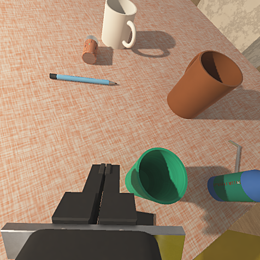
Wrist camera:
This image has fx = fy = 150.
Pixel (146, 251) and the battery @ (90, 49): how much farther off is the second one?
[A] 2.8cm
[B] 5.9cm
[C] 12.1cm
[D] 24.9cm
D

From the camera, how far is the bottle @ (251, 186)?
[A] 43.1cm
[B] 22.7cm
B

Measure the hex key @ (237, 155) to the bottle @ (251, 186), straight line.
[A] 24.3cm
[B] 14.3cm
B

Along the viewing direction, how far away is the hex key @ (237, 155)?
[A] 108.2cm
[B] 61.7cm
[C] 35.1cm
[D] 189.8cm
C

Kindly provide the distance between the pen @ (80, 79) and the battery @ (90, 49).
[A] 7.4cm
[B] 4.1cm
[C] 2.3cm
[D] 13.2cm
A

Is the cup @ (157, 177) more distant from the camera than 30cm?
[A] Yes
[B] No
B

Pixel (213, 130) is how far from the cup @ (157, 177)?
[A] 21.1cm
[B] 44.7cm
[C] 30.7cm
A

